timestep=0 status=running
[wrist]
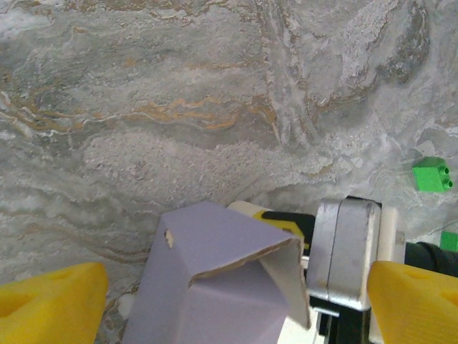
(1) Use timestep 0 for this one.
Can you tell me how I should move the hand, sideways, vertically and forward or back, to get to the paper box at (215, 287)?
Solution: left by 0.3 inches / down by 0.4 inches / forward by 0.2 inches
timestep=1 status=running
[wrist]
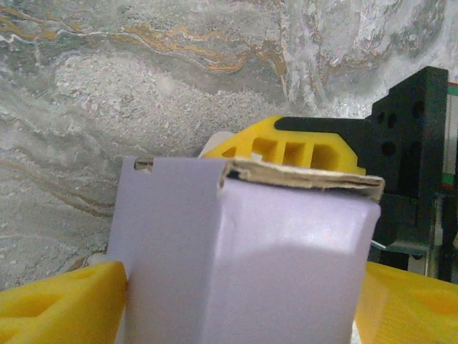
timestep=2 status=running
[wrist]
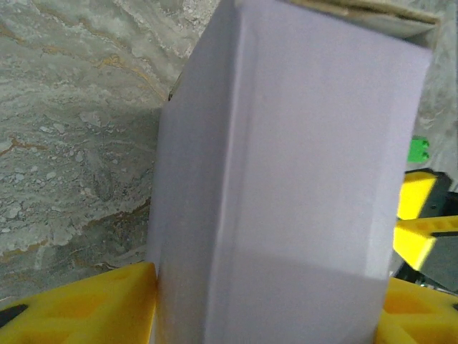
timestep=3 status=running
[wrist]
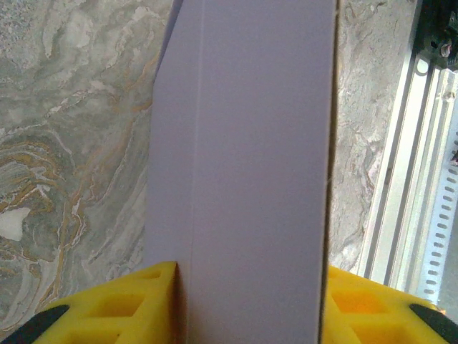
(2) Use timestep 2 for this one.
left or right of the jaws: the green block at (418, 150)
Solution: right
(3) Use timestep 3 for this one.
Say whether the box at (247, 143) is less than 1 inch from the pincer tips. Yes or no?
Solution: no
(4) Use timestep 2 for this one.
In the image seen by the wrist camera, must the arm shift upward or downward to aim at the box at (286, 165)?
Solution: up
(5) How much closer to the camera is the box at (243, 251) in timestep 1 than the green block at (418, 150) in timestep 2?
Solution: 12.5 inches
